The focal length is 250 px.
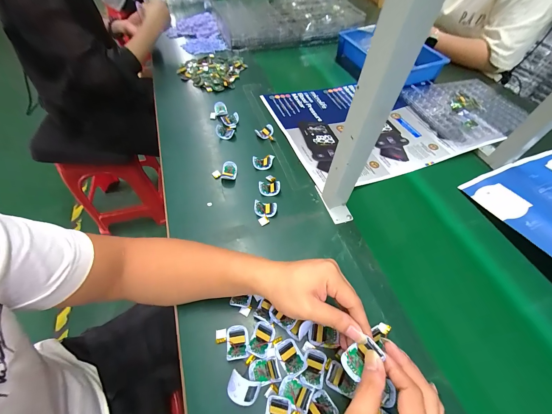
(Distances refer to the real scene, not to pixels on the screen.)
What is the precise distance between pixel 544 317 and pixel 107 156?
1.251m

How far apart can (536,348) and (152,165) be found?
1582 millimetres

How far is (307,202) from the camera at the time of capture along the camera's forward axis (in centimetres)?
49.0

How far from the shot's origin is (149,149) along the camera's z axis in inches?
34.06

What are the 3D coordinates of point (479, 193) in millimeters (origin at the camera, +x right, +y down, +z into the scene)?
(433, -30, 522)

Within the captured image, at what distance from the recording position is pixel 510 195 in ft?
1.657

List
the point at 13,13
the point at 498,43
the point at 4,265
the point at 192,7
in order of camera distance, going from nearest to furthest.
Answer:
1. the point at 4,265
2. the point at 13,13
3. the point at 498,43
4. the point at 192,7

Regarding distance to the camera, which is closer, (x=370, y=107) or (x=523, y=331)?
(x=370, y=107)

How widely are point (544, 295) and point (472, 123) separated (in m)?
0.427

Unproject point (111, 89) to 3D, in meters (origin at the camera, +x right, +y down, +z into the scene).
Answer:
(-0.439, -0.315, 0.654)

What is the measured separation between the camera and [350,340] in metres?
0.279

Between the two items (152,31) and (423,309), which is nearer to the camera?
(423,309)

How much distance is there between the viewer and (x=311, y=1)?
3.448 feet

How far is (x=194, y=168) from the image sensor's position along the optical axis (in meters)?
0.550

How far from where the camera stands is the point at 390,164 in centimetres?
57.9

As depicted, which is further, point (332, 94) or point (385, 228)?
point (332, 94)

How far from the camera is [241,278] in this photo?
0.308 m

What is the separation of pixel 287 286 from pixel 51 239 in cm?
27.3

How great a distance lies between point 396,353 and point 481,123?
0.694 metres

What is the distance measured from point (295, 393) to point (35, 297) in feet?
1.034

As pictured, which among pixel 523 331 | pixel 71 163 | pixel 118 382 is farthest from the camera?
pixel 71 163

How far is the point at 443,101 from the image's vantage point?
708mm

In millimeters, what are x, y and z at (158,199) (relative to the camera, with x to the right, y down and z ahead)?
(-579, -39, 1203)
